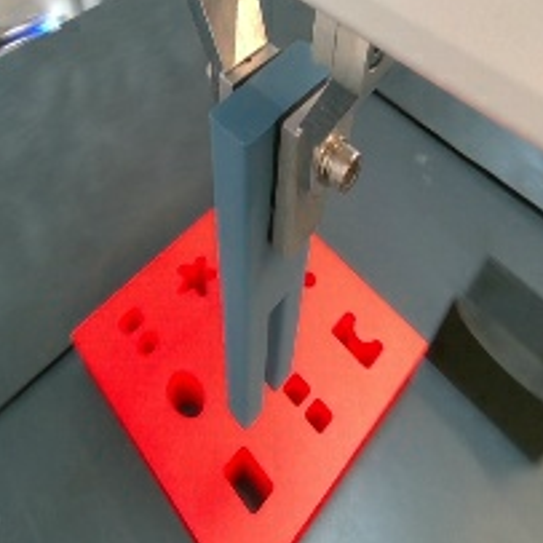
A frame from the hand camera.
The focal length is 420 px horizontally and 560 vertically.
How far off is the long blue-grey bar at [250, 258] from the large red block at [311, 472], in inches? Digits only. 8.5
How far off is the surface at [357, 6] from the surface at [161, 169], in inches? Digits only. 15.9
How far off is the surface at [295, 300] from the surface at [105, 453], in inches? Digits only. 10.3
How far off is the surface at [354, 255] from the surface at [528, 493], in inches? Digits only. 9.3
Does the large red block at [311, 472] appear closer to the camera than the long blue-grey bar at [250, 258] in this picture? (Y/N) N.
